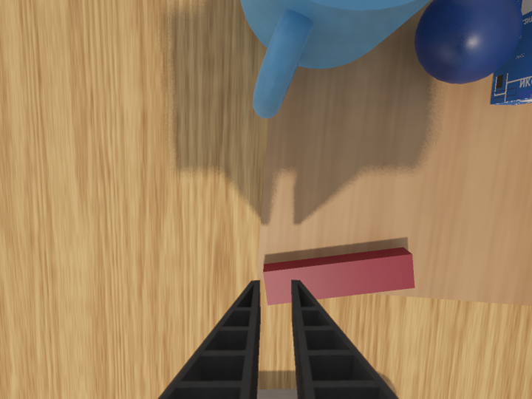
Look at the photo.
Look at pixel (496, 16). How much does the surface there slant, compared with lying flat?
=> 7°
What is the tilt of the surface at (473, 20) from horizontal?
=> 22°
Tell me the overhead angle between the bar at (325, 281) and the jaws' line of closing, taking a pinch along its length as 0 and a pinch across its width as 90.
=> 6°
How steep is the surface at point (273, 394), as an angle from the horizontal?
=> 90°
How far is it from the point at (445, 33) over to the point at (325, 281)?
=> 12cm
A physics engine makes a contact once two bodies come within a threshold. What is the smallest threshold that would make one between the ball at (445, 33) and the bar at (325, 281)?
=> 8cm
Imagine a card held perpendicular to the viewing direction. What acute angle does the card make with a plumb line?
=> 81°
